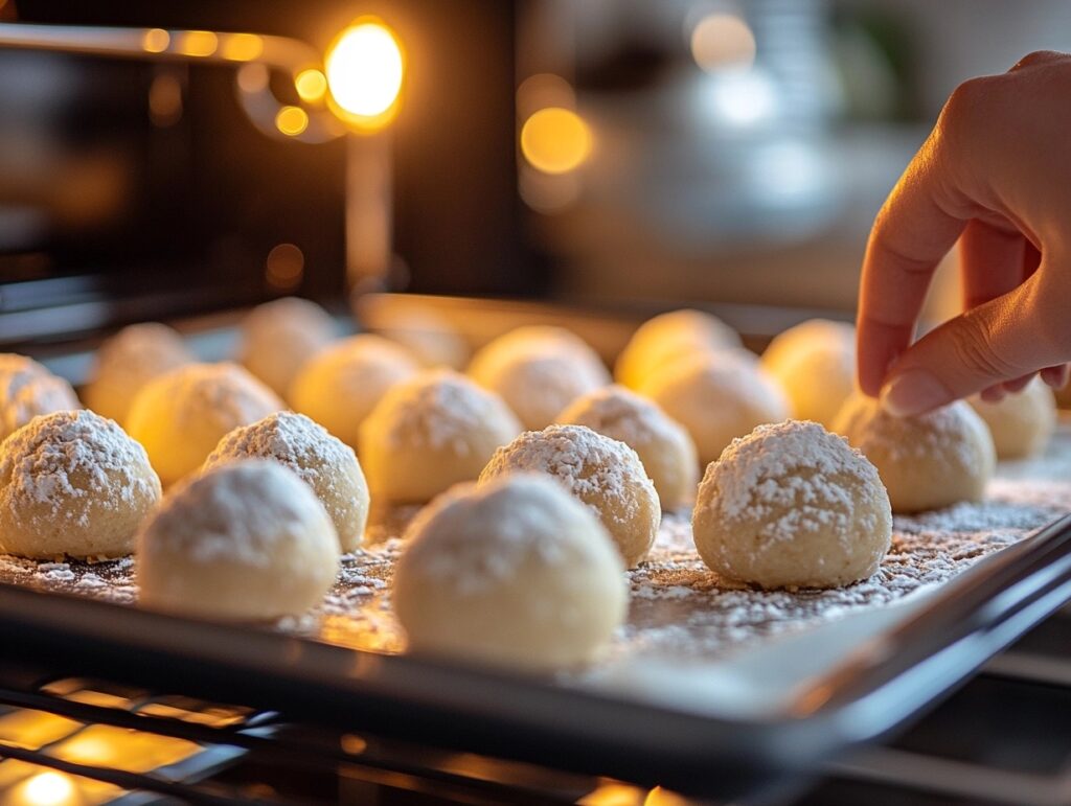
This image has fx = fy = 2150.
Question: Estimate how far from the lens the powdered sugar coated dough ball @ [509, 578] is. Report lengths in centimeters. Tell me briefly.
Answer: About 37.6 cm from the camera.

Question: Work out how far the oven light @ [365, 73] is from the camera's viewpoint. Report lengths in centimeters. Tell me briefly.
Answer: About 66.6 cm.

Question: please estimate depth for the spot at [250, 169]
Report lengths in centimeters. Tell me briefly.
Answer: That's 72.1 cm.

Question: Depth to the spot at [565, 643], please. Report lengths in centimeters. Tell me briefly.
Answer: Depth: 38.1 cm.

